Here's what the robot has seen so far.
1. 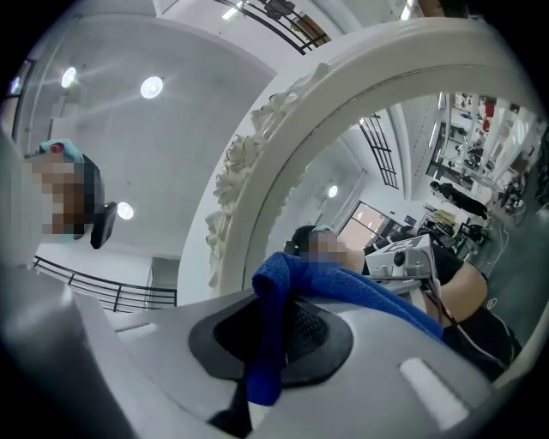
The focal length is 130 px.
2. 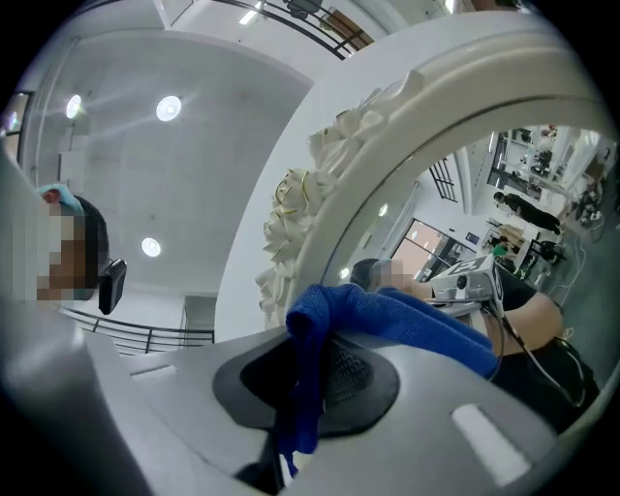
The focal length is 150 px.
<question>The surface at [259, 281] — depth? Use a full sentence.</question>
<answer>The surface at [259, 281] lies at roughly 15.7 centimetres from the camera.</answer>
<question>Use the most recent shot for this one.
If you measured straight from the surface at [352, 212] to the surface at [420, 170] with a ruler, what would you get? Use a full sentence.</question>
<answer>The Euclidean distance from the surface at [352, 212] to the surface at [420, 170] measures 7.1 centimetres.</answer>
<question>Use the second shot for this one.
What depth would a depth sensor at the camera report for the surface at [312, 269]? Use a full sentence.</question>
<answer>The estimated depth of the surface at [312, 269] from the camera is 13.9 centimetres.</answer>
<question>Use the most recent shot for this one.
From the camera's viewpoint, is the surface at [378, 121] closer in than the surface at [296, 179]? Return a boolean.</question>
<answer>true</answer>
